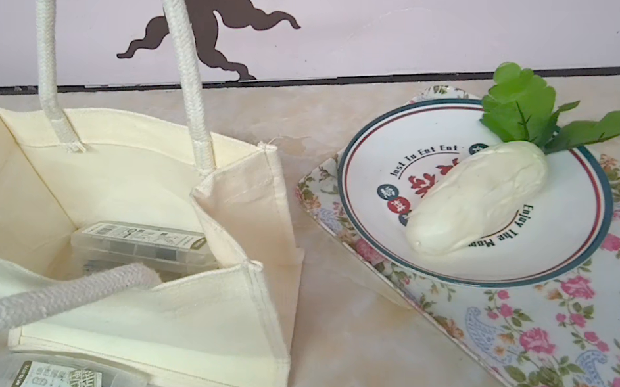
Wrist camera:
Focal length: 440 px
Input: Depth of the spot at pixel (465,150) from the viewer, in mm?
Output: 437 mm
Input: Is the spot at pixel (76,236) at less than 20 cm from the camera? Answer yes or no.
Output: no
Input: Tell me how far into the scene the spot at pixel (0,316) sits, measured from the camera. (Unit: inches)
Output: 5.4 in
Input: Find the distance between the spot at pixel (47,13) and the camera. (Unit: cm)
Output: 25.4 cm
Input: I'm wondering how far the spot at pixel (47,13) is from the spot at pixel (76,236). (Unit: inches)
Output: 6.6 in
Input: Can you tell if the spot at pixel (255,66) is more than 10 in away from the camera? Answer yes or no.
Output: yes
